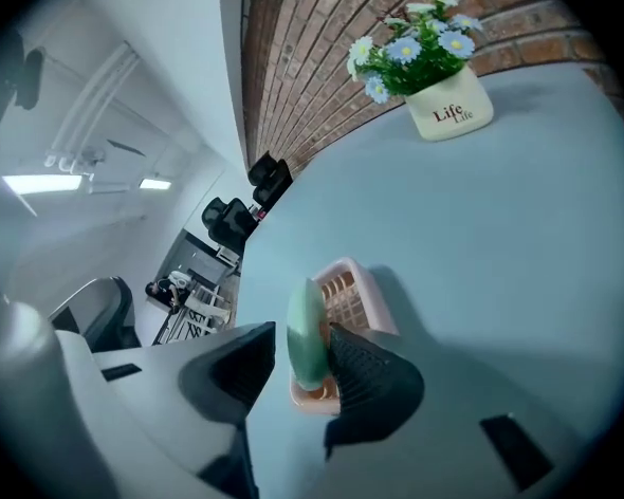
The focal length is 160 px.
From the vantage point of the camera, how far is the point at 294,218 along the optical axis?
487mm

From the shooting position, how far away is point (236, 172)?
3.97 meters

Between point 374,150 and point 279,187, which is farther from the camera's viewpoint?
point 279,187

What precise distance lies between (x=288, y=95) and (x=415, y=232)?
0.95 meters

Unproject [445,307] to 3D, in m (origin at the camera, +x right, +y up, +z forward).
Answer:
(0.096, -0.042, 0.094)

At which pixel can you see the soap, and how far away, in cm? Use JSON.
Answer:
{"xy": [307, 332], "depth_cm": 9.2}

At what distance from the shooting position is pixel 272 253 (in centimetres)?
44.9

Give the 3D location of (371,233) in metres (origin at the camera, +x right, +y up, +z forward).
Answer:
(0.076, 0.020, 0.196)

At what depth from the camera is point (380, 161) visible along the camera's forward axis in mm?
285

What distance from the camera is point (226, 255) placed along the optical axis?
4404 millimetres

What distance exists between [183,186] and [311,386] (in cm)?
524.1

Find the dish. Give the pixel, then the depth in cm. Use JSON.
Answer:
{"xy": [360, 291], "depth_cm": 12.5}

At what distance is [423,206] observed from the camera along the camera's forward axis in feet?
0.51

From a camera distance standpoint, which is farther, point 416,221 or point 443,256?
point 416,221

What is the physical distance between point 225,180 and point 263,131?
11.488 ft

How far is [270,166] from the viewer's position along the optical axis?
1.23 meters

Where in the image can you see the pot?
(435, 82)

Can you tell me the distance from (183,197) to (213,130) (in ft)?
9.93

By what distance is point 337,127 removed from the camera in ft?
2.21

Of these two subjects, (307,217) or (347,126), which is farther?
(347,126)
